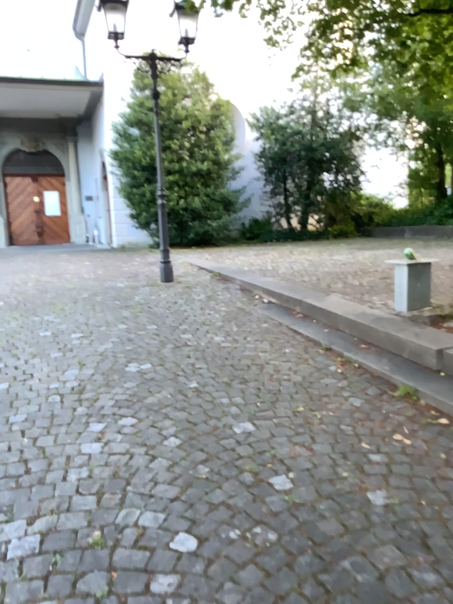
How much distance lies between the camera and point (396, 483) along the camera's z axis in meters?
2.11

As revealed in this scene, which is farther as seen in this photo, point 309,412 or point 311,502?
point 309,412

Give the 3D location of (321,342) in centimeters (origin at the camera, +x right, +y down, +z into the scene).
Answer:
(80, 39, 417)

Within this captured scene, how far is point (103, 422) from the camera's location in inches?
107

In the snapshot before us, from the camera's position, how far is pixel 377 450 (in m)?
2.38

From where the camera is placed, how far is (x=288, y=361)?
12.2 ft

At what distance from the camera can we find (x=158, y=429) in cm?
262

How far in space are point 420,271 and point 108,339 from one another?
2711 mm

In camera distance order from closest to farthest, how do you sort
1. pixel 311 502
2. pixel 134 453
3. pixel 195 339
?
1. pixel 311 502
2. pixel 134 453
3. pixel 195 339

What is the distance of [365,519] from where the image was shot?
188 centimetres

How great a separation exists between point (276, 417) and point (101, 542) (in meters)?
1.24

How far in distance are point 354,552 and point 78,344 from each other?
3028 mm

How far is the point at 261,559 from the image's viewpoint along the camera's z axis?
1.68 meters

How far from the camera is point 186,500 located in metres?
2.02

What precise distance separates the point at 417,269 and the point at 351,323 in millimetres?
716

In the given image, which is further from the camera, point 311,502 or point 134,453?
point 134,453

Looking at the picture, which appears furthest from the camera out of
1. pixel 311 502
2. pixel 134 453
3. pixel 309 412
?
pixel 309 412

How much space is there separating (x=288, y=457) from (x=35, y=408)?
154 cm

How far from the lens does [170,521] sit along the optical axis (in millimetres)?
1882

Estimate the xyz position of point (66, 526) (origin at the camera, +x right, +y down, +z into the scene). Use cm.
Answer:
(-60, 87, 187)

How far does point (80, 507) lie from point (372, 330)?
2627mm

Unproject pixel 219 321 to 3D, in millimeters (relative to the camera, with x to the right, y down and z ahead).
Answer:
(-61, 253, 4918)
